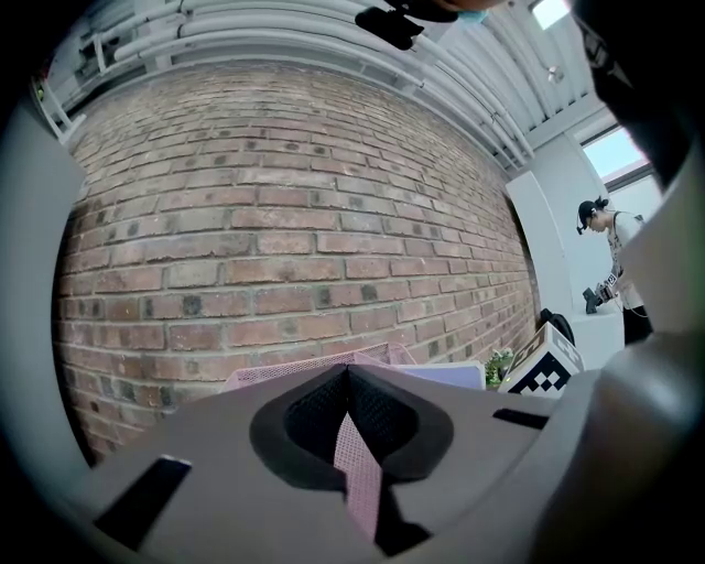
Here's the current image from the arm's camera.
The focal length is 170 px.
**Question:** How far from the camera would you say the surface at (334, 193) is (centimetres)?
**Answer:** Roughly 39.5 centimetres.

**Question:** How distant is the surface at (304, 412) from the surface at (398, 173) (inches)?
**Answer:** Roughly 25.7 inches.

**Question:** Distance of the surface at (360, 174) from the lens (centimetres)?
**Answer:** Roughly 44.2 centimetres.

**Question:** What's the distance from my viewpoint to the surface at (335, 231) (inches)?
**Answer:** Roughly 14.9 inches.

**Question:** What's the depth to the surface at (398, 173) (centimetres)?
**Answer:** Roughly 50.7 centimetres.

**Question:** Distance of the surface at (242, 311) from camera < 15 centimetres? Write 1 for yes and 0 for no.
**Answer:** 0

